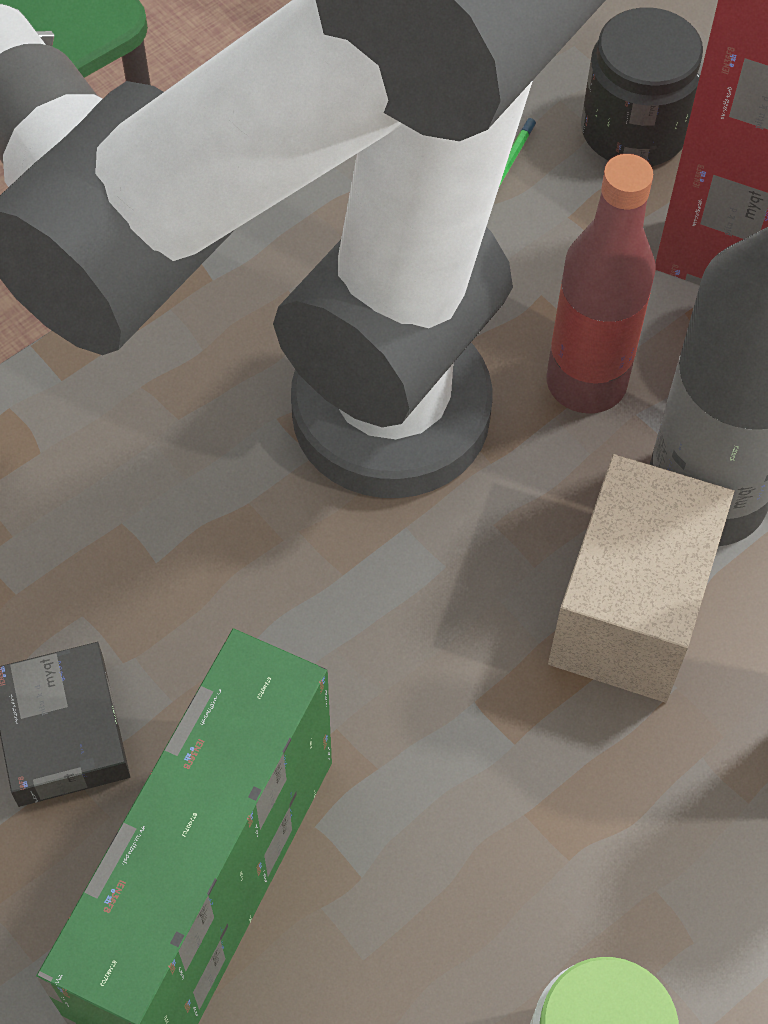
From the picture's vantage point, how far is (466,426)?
1.22 metres

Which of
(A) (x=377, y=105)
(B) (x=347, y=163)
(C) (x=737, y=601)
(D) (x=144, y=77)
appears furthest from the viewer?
(D) (x=144, y=77)

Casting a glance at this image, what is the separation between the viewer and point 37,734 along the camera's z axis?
110.9 centimetres

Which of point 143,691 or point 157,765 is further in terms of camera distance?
point 143,691

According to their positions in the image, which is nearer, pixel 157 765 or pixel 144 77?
pixel 157 765

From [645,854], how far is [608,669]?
0.12 m

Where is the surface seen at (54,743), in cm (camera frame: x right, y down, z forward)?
(-20.9, 14.7, 110.6)

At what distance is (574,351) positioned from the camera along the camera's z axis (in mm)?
1205

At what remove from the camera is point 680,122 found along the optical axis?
4.384 feet

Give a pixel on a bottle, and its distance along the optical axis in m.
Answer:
(604,294), 1.140 m

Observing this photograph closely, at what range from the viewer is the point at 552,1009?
94.5cm

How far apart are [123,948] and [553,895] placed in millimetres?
298

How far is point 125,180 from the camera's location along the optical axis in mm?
960

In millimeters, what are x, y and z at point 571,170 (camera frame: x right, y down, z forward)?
(148, -269, 1373)

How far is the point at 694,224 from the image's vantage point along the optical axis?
1.26 meters

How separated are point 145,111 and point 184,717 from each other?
33.8 cm

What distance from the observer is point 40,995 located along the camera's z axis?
41.65 inches

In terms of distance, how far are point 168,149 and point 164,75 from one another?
5.384ft
